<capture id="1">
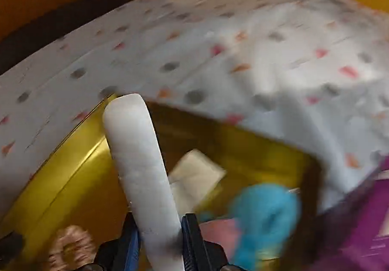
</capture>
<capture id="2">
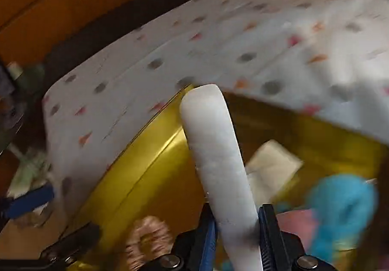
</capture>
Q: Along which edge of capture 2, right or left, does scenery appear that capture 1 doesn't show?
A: left
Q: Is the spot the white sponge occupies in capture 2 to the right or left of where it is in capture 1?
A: right
